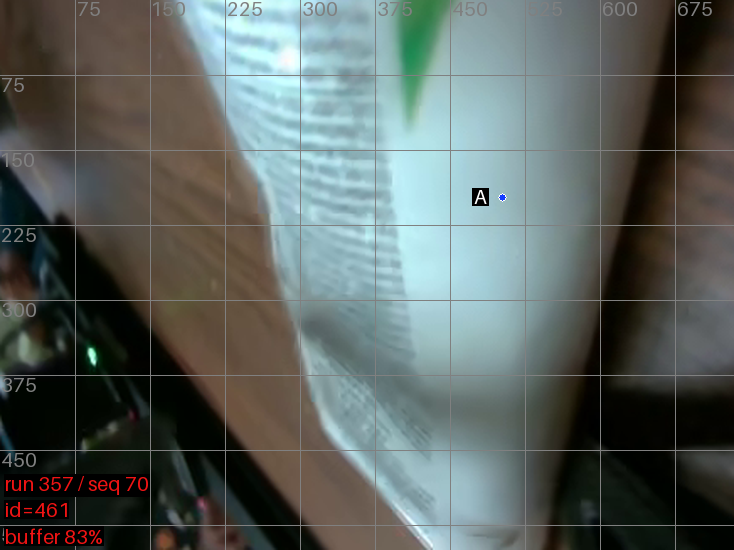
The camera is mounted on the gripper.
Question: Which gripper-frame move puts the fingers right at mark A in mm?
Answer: 16 mm to the right, 51 mm up, 16 mm back

